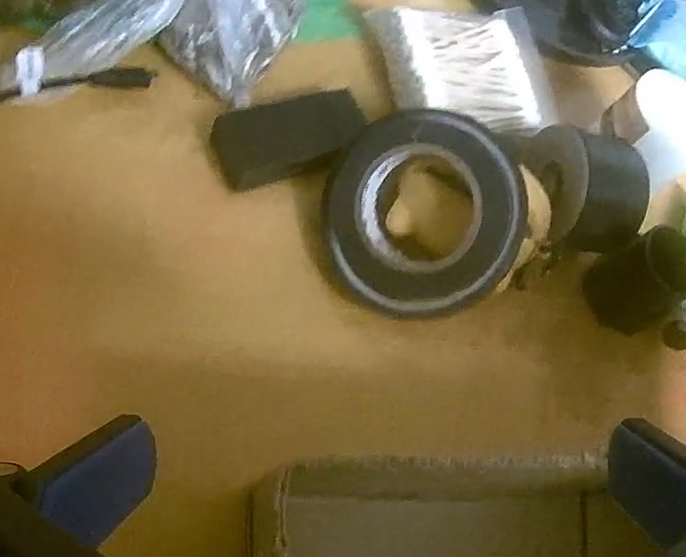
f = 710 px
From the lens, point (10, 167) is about 25 cm away.
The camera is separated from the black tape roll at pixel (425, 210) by 27 cm.
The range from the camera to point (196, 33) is 27 cm.
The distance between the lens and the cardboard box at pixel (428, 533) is 23 cm.
